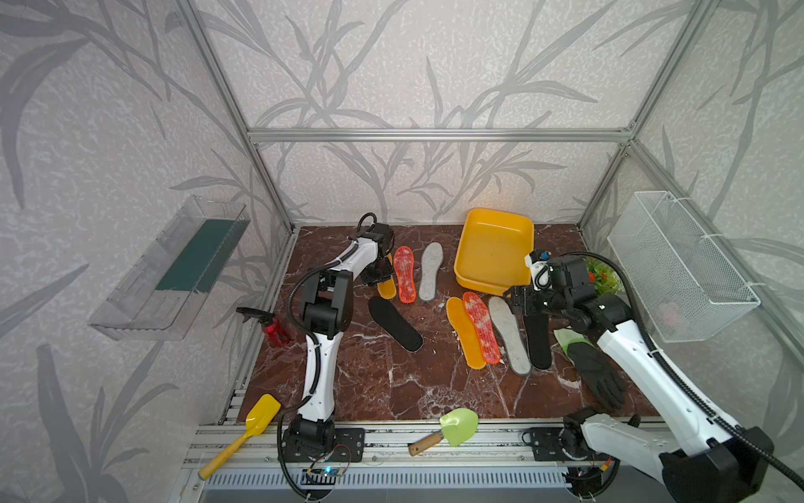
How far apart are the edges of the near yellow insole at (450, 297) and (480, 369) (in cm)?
23.8
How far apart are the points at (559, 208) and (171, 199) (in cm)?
122.8
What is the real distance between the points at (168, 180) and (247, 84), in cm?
35.6
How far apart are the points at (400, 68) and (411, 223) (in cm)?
56.2
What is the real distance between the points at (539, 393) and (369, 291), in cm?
59.1
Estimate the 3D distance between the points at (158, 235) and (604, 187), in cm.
130.5
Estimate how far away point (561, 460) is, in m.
0.726
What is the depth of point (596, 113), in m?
0.930
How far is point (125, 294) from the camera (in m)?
0.588
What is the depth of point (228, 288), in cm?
90.4
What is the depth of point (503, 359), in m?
0.887
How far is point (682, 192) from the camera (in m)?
0.797
